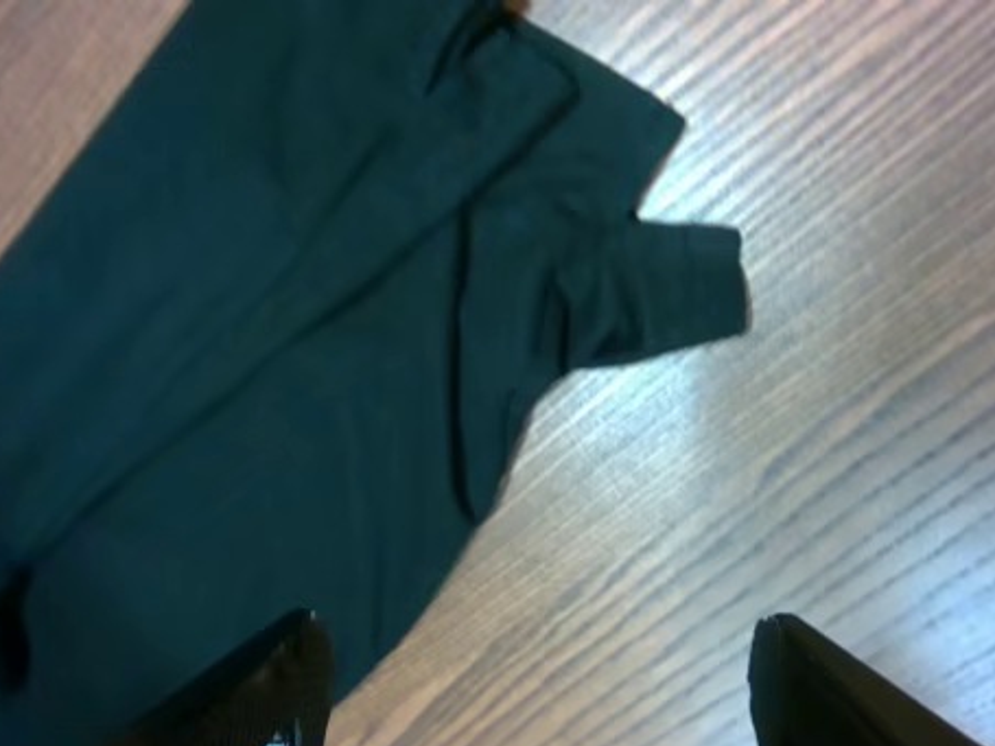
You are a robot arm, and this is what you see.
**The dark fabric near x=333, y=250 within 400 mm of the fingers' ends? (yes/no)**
yes

